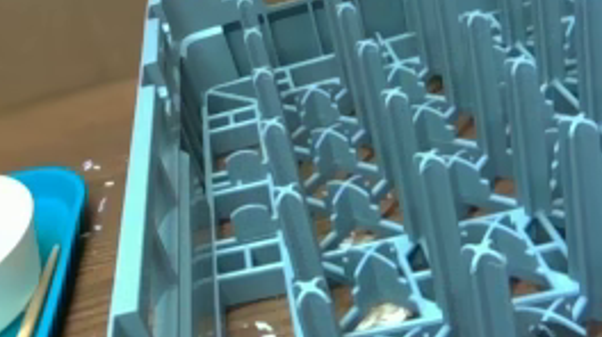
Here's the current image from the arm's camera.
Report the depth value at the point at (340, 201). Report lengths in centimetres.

That's 38.5 cm.

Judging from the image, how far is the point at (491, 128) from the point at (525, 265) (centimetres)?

About 10.0 cm, straight-line.

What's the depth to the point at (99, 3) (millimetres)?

Roughly 593 mm from the viewpoint.

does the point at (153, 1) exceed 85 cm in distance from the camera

No

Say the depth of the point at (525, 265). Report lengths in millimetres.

About 326 mm from the camera.

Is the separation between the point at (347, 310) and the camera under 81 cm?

Yes

